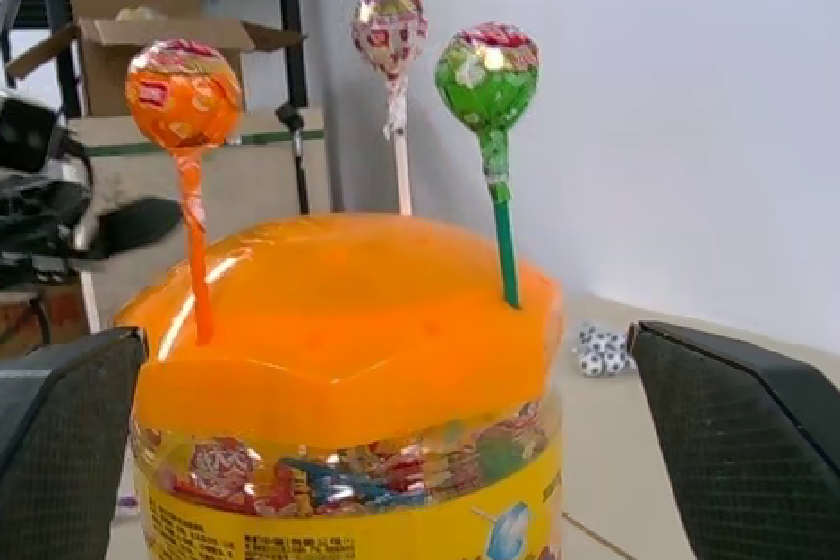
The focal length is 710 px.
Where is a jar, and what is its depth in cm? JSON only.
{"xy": [350, 458], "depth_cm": 17.1}
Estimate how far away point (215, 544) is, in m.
0.186
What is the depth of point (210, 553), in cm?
18.8
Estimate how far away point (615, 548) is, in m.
0.395
